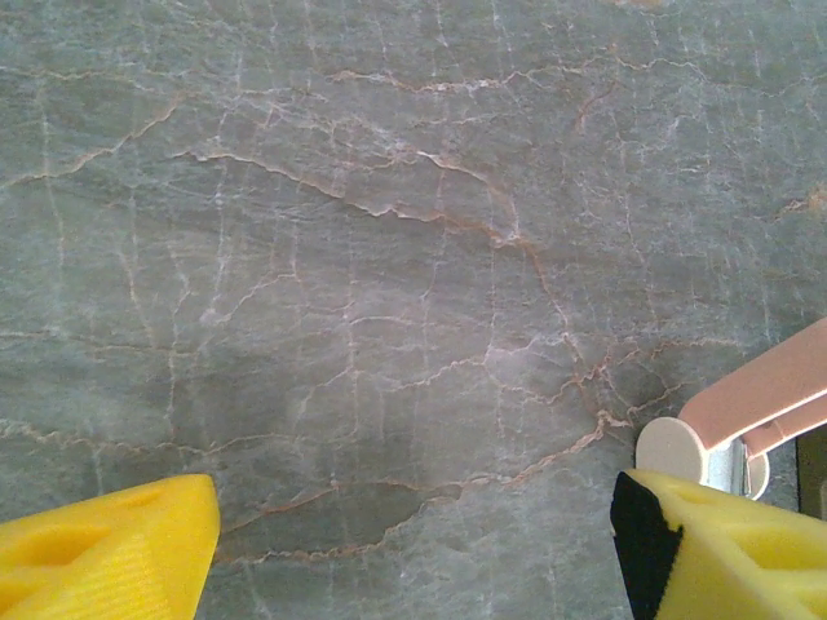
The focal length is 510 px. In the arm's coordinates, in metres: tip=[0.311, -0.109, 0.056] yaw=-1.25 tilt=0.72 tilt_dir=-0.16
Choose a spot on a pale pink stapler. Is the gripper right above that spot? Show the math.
Pale pink stapler: pixel (770, 401)
Going straight down, the gripper lands at: (351, 469)
Error right in the picture ~ 0.098 m
Error up in the picture ~ 0.016 m
Picture right, in the arm's axes = (cos(yaw), sin(yaw)) = (cos(-1.25), sin(-1.25)) = (0.315, -0.949)
Picture up, in the arm's axes = (-sin(yaw), cos(yaw)) = (0.949, 0.315)
Move = error right * picture right + error up * picture up = 0.098 * (0.315, -0.949) + 0.016 * (0.949, 0.315) = (0.046, -0.088) m
Target = tip + move = (0.311, -0.109) + (0.046, -0.088) = (0.357, -0.197) m
Distance to move = sqrt(0.046**2 + (-0.088)**2) = 0.099 m
Lined up (within 0.02 m)? 0.099 >= 0.02, so no
